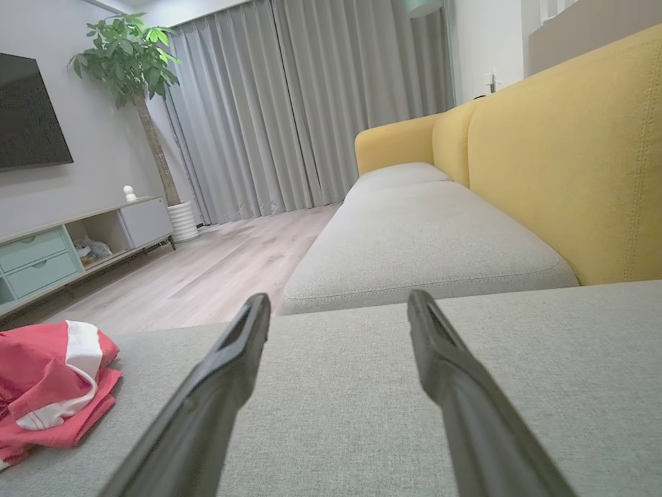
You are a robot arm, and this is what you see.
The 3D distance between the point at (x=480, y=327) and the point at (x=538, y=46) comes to 1.6 m.
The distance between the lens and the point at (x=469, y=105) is 1.6 m.
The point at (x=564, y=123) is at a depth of 0.6 m.
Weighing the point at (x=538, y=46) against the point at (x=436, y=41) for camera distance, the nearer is the point at (x=538, y=46).
